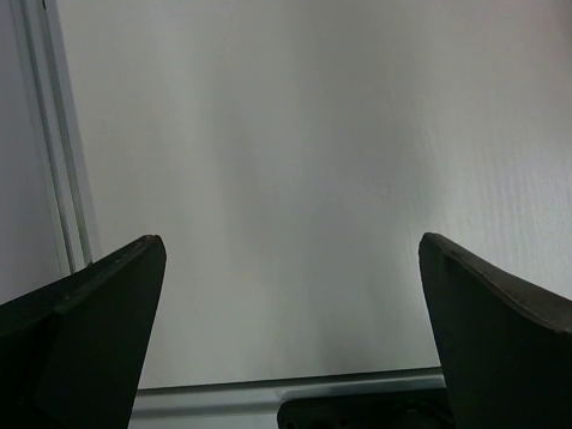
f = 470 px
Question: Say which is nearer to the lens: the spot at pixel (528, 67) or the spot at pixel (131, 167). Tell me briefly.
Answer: The spot at pixel (528, 67) is closer to the camera.

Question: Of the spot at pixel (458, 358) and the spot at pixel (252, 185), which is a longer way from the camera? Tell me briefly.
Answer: That's the spot at pixel (252, 185).

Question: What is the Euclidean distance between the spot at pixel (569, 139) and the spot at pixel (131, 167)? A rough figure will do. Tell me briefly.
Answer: 12 inches or so.

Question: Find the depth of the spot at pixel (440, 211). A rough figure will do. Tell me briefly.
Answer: The spot at pixel (440, 211) sits about 13 inches away.

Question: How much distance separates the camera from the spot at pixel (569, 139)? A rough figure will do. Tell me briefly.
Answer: It's roughly 12 inches from the lens.

